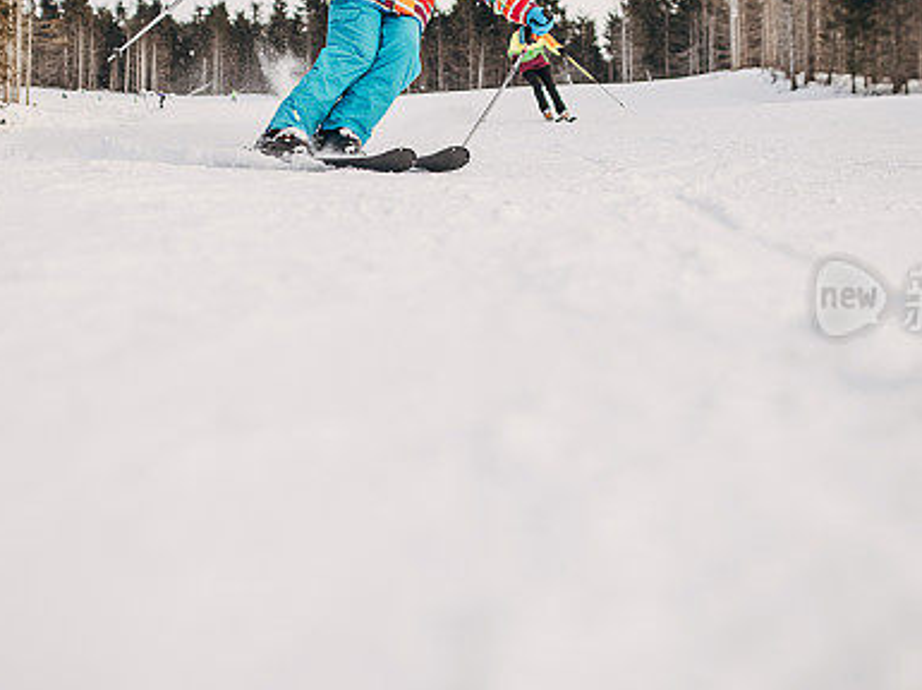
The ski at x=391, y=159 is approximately 10.8 cm in width.
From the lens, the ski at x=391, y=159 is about 394.4 cm away.
